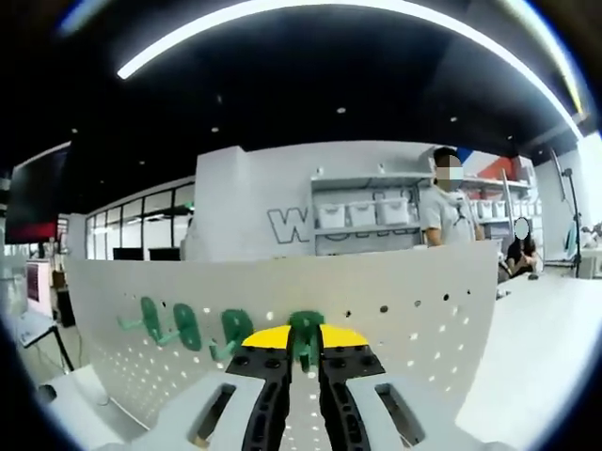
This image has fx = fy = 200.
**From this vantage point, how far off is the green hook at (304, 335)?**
0.12 m.

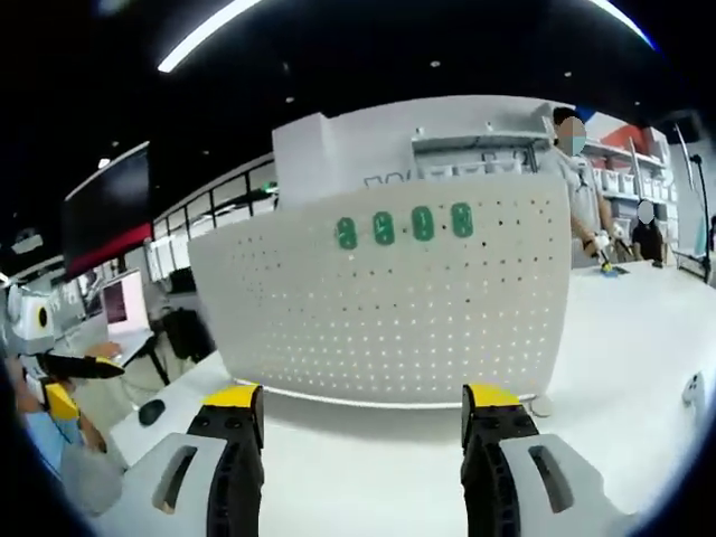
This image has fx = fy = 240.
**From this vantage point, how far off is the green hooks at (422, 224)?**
0.29 m.

